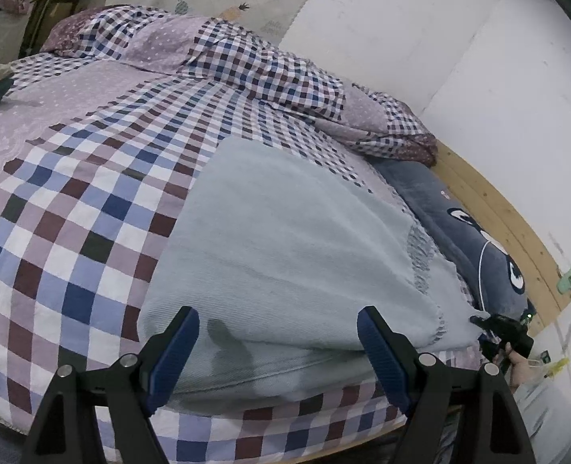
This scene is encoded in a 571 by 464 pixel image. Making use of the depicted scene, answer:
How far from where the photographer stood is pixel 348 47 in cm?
107.2

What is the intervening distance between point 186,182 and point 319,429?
30.2cm

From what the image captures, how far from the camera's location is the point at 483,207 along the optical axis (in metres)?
0.888

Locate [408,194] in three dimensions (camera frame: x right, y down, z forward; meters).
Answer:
(0.535, -0.169, 0.984)

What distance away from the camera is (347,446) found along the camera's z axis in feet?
0.677

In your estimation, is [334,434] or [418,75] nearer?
[334,434]

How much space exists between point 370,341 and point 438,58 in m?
1.859

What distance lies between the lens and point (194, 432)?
0.431 feet

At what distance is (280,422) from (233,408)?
0.171 feet

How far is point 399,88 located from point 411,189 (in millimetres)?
792

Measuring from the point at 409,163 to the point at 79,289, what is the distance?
1294 millimetres

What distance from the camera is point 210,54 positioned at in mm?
646

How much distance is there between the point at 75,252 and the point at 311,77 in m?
0.949

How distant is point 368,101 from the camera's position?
94.9 centimetres

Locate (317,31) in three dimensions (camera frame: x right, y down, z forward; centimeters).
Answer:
(18.3, -107.3, 100.0)

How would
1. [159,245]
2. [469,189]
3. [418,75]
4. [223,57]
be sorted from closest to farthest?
1. [159,245]
2. [223,57]
3. [469,189]
4. [418,75]

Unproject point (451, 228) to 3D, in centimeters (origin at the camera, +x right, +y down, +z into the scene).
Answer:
(60.0, -1.8, 75.2)

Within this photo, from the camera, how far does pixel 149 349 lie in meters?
0.068

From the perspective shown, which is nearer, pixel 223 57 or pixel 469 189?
pixel 223 57

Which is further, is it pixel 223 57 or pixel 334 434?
pixel 223 57

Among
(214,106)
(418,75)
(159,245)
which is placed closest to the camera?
(159,245)

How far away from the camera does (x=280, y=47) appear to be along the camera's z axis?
1.047 meters

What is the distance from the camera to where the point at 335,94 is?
0.865 m
